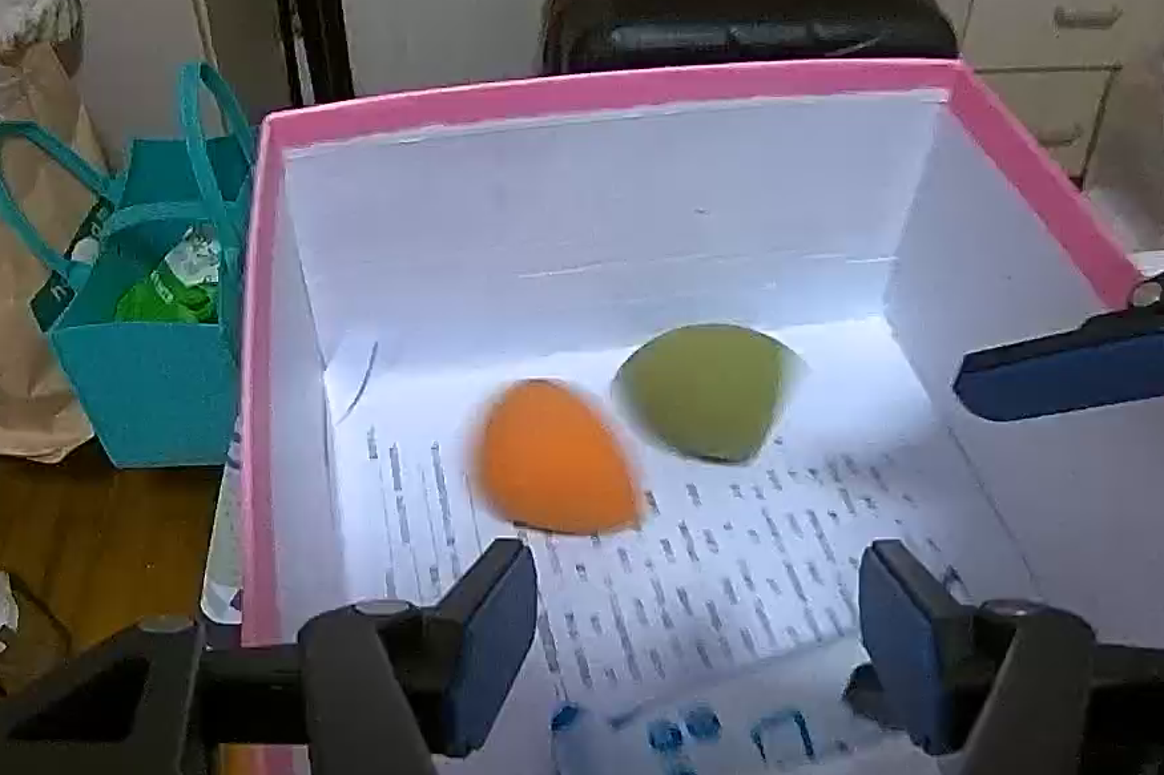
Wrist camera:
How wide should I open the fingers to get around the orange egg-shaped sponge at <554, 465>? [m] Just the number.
0.045

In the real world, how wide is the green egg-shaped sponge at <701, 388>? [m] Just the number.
0.051

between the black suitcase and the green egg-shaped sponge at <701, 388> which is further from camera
black suitcase

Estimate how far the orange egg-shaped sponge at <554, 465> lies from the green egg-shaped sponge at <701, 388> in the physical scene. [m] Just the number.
0.055

